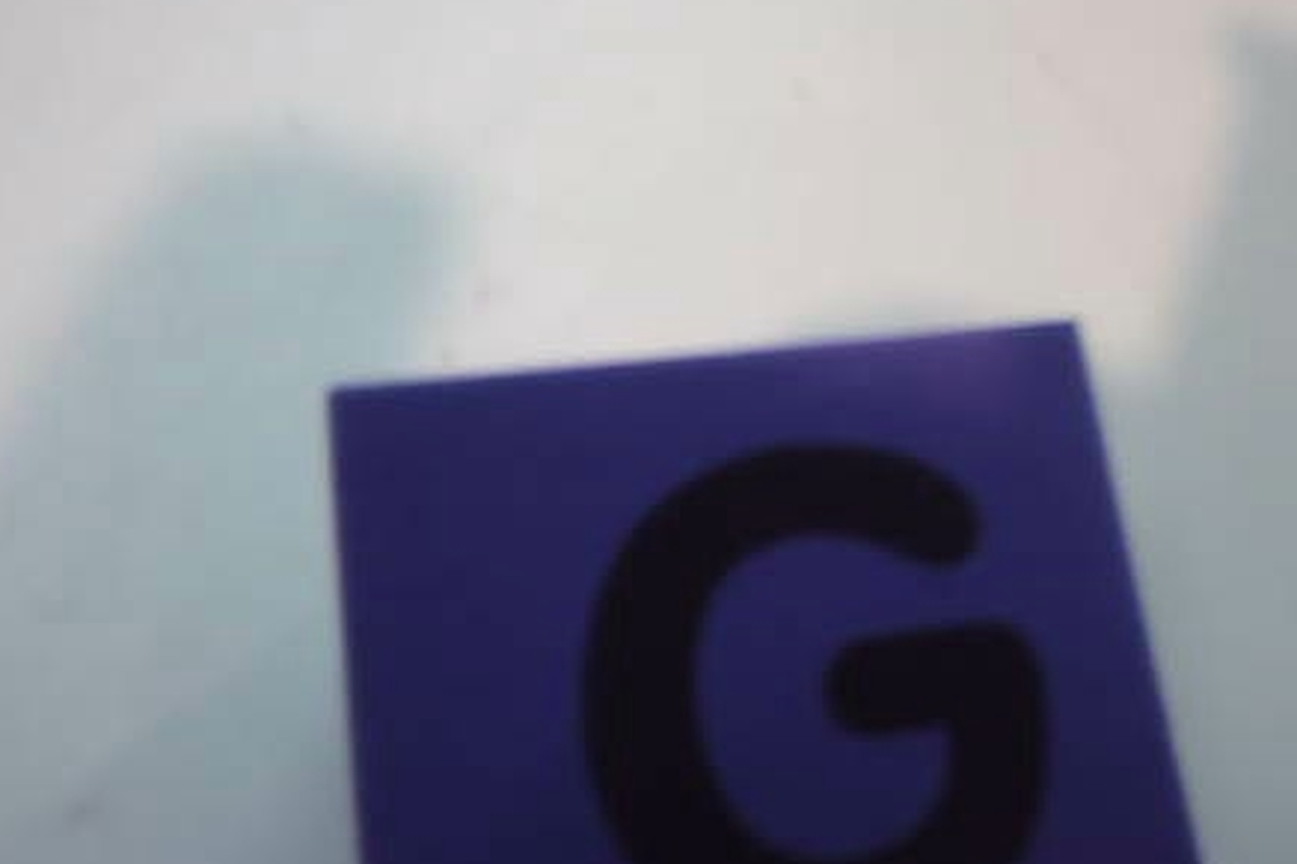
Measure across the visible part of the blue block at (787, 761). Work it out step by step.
Real span ≈ 5.0 cm
Endpoints: (359, 801), (1163, 727)
Span in the image = √((1163 - 359)² + (801 - 727)²) = 807 px
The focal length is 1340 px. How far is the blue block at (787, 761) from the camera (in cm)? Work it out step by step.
Distance = focal length × real span / span in the image = 1340 × 5.0 / 807 = 8.3 cm
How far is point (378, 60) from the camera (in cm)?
14.2
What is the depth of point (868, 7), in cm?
15.7
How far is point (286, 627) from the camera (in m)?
0.126
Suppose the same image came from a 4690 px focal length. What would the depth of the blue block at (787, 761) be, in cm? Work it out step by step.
Distance = focal length × real span / span in the image = 4690 × 5.0 / 807 = 29.1 cm
